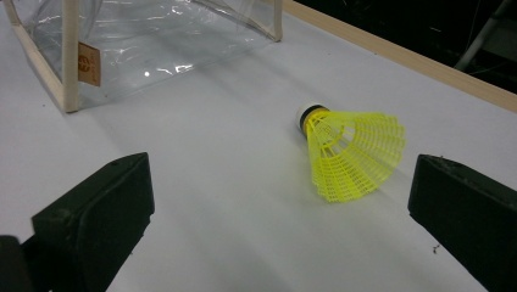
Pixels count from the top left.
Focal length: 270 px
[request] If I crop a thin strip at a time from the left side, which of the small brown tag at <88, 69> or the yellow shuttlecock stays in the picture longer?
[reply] the yellow shuttlecock
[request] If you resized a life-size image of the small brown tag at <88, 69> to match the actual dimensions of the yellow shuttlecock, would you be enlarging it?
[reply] yes
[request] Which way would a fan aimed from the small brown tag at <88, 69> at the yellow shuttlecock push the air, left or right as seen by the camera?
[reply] right
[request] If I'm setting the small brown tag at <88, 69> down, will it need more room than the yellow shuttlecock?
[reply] no
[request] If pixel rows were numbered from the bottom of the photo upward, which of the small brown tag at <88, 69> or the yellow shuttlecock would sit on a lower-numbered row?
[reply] the yellow shuttlecock
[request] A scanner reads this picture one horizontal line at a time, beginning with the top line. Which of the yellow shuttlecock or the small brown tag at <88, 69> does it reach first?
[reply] the small brown tag
